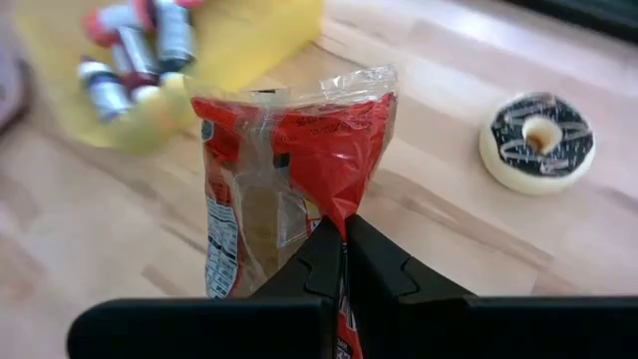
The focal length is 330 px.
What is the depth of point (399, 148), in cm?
29.4
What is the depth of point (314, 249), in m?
0.078
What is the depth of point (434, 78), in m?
0.311
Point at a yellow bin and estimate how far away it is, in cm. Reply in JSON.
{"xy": [251, 31], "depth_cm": 27.8}
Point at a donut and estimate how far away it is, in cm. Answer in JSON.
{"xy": [536, 144], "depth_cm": 25.6}
